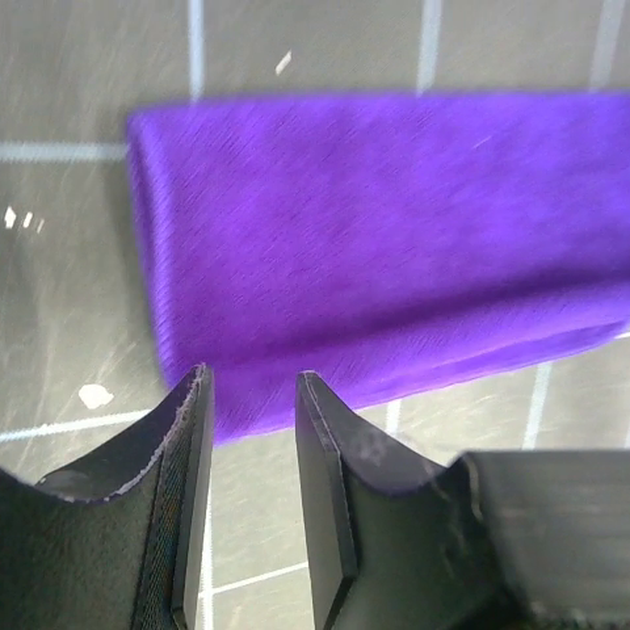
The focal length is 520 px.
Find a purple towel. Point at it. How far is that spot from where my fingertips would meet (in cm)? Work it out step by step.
Where the fingertips would meet: at (253, 381), depth ~ 14.9 cm
Purple towel: at (399, 246), depth ~ 23.5 cm
Ahead = object depth - fingertip depth = 23.5 - 14.9 = 8.6 cm
Right of the fingertips ~ 6.5 cm
Down from the fingertips ~ -5.1 cm
Straight-line distance = sqrt(ahead**2 + right**2 + down**2) = sqrt(8.6**2 + 6.5**2 + (-5.1)**2) = 11.9 cm
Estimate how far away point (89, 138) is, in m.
0.18
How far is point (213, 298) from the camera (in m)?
0.21
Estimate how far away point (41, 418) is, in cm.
20.7
